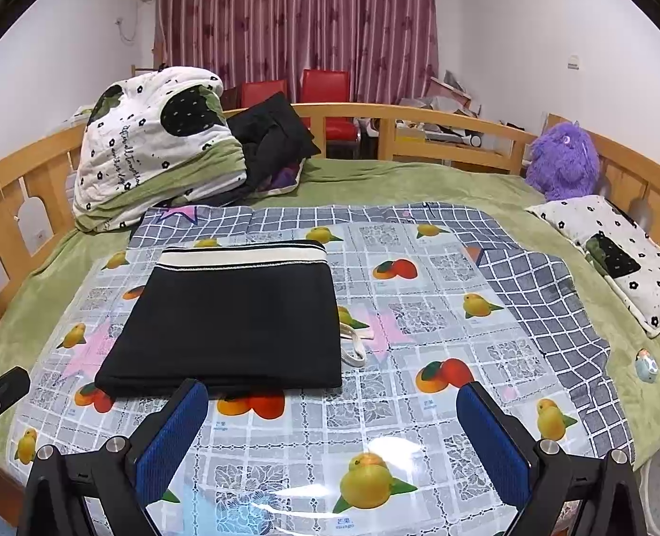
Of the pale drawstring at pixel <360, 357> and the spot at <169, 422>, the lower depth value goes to the spot at <169, 422>.
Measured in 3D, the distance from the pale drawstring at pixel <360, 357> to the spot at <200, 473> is 0.24 metres.
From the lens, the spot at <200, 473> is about 0.23 metres away.
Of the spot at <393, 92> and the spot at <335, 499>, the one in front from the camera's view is the spot at <335, 499>.
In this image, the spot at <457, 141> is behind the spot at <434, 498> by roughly 1.69 metres.
